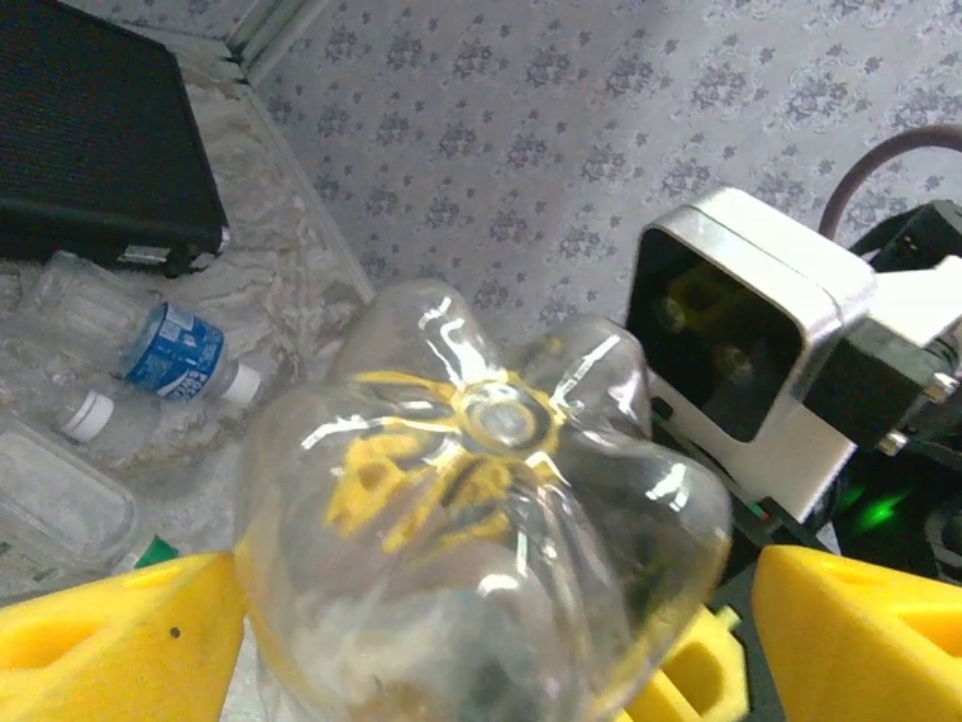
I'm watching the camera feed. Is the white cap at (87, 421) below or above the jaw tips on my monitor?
above
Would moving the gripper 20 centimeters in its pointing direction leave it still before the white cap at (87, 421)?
yep
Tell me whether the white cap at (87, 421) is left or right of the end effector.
left
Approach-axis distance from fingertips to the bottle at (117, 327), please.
29.2 centimeters
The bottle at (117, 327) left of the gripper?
yep
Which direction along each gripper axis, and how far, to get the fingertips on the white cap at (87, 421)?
26.4 centimeters to the left; 12.7 centimeters down; 25.3 centimeters forward
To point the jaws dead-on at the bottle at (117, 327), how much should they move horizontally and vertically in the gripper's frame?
25.3 centimeters to the left; 7.6 centimeters down
